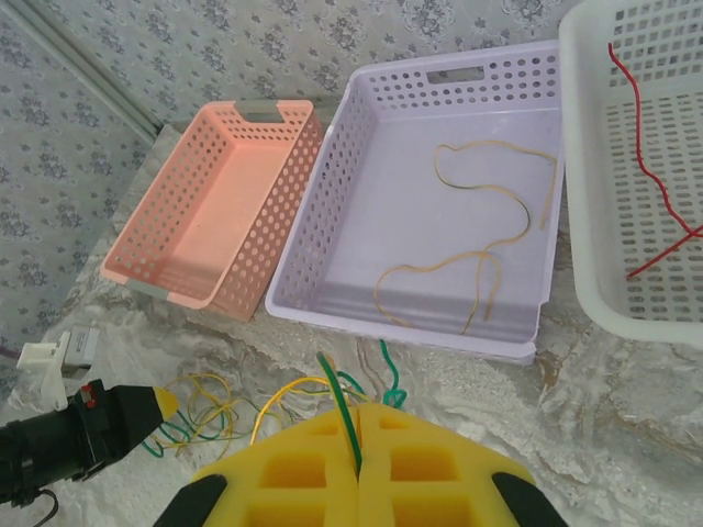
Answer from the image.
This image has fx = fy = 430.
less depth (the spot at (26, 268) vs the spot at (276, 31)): spot at (276, 31)
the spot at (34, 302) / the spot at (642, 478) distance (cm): 85
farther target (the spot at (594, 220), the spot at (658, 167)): spot at (658, 167)
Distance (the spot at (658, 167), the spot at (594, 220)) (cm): 14
